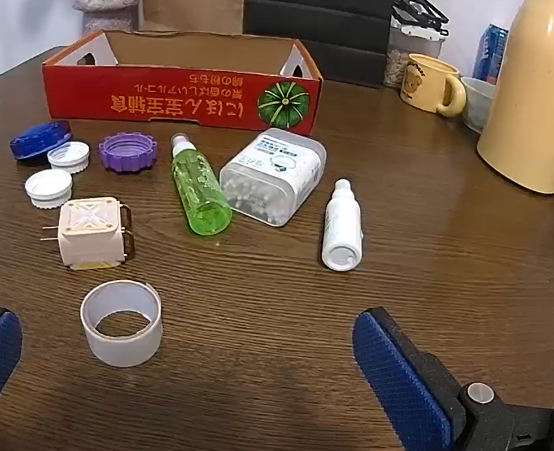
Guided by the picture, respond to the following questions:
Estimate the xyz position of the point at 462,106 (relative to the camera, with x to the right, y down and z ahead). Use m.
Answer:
(0.301, -0.176, 0.563)

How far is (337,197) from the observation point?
12.74 inches

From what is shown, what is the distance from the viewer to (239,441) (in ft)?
0.583

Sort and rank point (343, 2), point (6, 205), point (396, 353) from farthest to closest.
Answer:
point (343, 2)
point (6, 205)
point (396, 353)

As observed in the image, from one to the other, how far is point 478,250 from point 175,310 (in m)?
0.269

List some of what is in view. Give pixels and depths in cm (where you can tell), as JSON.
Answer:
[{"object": "green spray bottle", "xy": [199, 184], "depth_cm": 29.6}, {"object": "red cardboard box", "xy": [181, 100], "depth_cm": 42.1}, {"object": "small white bottle", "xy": [342, 225], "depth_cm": 28.8}, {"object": "clear swab box", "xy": [274, 176]}, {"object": "white plug adapter", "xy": [91, 234], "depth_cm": 23.0}, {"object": "white tape roll", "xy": [123, 322], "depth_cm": 22.0}]

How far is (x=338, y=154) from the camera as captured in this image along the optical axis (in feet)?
1.435

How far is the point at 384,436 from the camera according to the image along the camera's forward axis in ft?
0.622

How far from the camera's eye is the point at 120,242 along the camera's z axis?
242 mm

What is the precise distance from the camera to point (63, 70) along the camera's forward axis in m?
0.381

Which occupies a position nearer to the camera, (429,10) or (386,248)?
(386,248)

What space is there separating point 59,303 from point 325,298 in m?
0.173

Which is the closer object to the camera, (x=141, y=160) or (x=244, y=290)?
(x=244, y=290)

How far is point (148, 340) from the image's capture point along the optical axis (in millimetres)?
195

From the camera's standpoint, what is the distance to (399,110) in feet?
1.964

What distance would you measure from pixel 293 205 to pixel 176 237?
9.2cm

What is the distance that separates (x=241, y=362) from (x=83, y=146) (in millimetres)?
258

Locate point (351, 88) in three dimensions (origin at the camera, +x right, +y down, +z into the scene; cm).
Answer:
(13.6, -22.9, 65.1)
